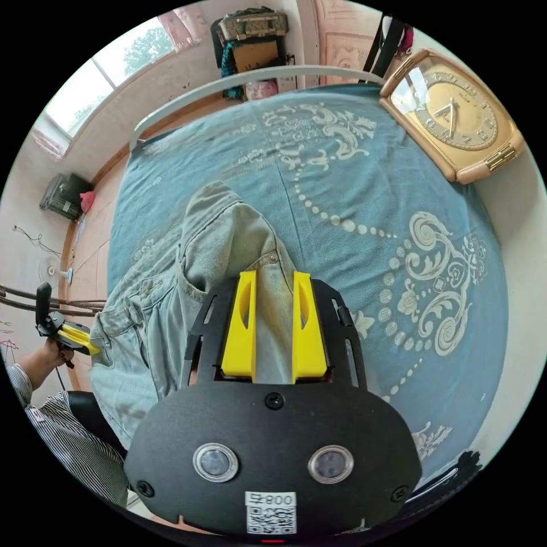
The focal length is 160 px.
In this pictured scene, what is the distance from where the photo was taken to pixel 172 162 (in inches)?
13.11

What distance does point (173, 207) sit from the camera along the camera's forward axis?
29.0 centimetres

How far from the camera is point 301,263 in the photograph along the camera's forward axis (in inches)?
8.34

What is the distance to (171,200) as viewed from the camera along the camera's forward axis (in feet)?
0.97

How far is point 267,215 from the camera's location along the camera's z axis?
0.23 meters
